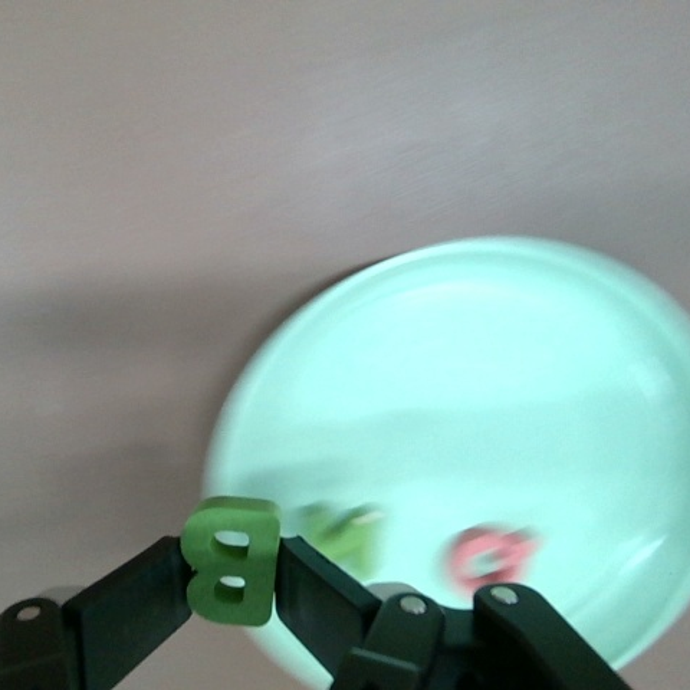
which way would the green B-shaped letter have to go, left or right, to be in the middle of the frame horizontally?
right
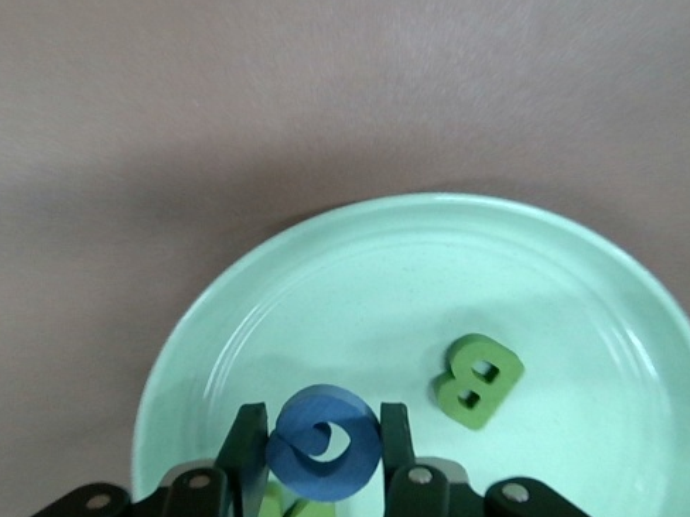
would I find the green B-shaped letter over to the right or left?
right
